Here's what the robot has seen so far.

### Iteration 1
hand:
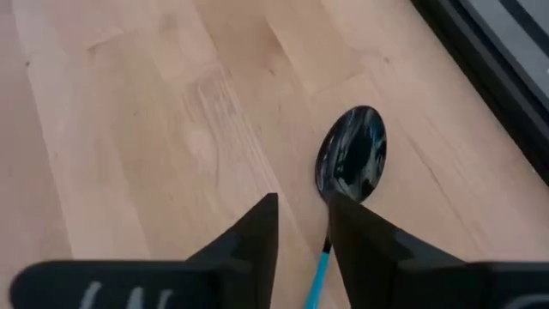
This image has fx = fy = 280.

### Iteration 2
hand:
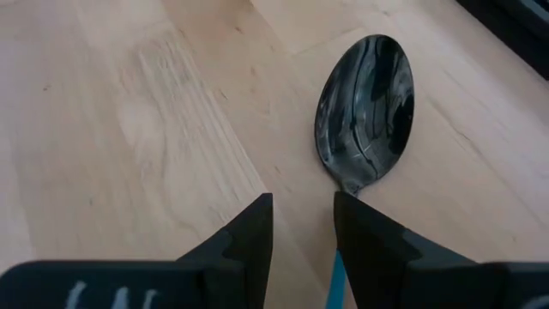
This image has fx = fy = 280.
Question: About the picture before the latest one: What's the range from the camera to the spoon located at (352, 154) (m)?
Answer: About 0.161 metres.

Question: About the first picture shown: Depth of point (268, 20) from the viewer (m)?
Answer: About 0.215 metres.

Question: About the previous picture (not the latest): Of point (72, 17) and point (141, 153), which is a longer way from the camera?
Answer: Point (72, 17).

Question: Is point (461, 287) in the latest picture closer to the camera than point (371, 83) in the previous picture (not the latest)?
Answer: Yes.

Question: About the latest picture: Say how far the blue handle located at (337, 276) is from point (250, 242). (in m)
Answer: About 0.047 metres.

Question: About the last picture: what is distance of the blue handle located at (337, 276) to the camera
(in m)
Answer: About 0.097 metres.

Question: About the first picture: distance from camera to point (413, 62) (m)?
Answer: About 0.201 metres.

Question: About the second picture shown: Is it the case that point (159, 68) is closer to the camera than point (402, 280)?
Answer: No.

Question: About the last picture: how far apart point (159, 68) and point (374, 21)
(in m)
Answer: About 0.109 metres.

